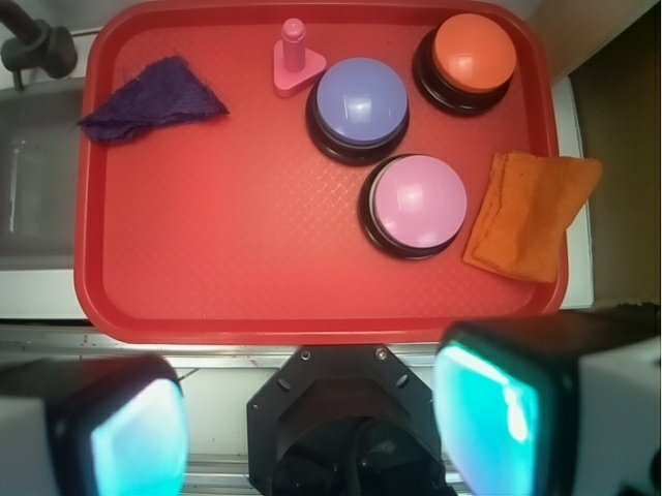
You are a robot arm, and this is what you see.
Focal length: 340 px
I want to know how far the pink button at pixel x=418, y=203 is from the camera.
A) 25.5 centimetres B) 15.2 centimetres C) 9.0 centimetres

A

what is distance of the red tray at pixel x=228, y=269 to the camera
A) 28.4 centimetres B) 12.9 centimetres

A

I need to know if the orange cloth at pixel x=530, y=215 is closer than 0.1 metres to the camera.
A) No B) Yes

A

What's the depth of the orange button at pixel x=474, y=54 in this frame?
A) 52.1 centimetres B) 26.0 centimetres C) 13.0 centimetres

B

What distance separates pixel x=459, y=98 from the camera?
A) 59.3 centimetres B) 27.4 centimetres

B

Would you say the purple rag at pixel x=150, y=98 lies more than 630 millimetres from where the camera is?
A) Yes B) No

B

